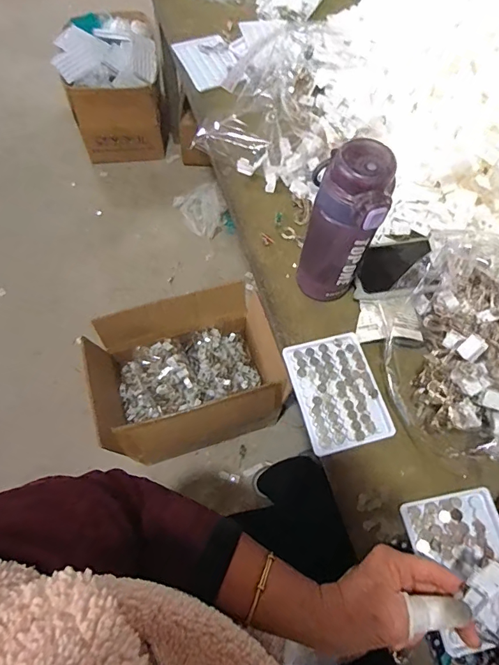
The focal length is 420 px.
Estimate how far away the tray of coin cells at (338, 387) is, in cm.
48.8
